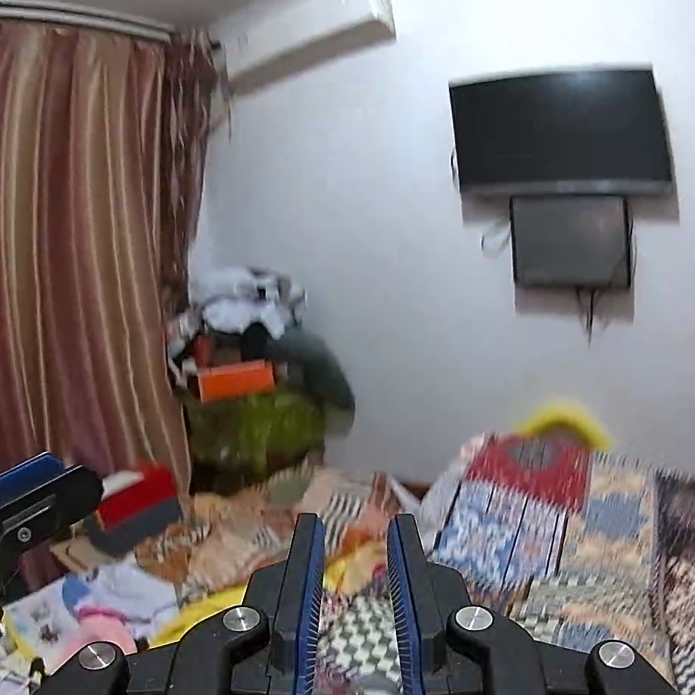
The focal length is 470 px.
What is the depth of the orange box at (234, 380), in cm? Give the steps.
Physical size: about 28.3 cm
Opposite edges: (198, 386), (273, 374)
Size in the image = sqrt((273 - 198)^2 + (386 - 374)^2) = 76 px
Distance from the camera = focal length * physical size / size in the image = 470 * 28.3 / 76 = 175.0 cm
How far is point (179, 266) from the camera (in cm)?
208.3
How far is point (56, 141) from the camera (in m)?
1.427
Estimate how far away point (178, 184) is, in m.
1.931
